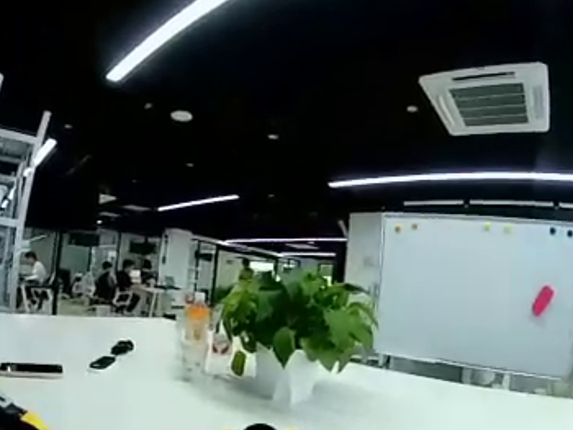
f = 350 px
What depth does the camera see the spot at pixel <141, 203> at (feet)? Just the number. 17.4
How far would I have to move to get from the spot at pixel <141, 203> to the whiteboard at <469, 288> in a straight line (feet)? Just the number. 16.8
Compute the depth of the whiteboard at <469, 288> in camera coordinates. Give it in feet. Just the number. 4.0
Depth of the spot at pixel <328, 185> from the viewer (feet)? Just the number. 16.4
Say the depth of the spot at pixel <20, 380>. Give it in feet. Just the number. 1.6
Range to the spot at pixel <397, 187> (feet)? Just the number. 15.2
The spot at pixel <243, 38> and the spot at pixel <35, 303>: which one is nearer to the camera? spot at pixel <243, 38>
